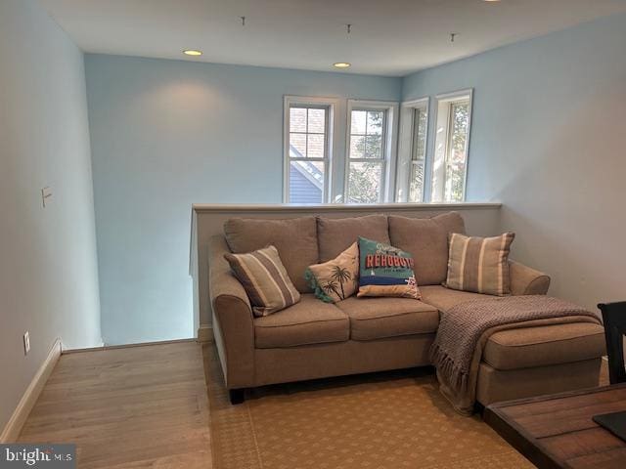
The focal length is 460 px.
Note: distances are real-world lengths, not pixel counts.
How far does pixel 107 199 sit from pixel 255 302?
312 centimetres

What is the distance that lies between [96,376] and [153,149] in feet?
9.59

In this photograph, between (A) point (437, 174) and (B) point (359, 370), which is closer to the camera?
(B) point (359, 370)

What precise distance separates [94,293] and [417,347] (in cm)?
349

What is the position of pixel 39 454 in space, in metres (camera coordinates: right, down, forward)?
(-1.18, 0.95, 1.98)

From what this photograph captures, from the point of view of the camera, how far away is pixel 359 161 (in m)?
5.98

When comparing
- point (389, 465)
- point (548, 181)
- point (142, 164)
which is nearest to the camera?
point (389, 465)

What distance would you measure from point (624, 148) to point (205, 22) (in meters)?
3.04

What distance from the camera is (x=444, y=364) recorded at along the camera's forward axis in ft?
8.61

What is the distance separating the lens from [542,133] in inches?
143

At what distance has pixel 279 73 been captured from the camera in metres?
5.35

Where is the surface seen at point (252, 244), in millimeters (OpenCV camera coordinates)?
(-401, 68, 3059)

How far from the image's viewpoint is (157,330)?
538 cm

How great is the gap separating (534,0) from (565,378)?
2.22 metres

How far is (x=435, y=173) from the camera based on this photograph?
519 cm

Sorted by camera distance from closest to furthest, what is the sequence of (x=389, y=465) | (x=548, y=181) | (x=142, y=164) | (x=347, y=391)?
(x=389, y=465) < (x=347, y=391) < (x=548, y=181) < (x=142, y=164)

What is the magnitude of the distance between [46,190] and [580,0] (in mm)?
3529

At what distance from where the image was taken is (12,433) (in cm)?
216

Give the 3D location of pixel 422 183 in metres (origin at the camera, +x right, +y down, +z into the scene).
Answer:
(1.33, -0.63, 5.61)

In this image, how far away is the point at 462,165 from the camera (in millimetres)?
4867

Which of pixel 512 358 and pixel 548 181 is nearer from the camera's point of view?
pixel 512 358

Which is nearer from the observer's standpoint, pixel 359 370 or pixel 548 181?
pixel 359 370

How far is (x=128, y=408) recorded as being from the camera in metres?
2.47
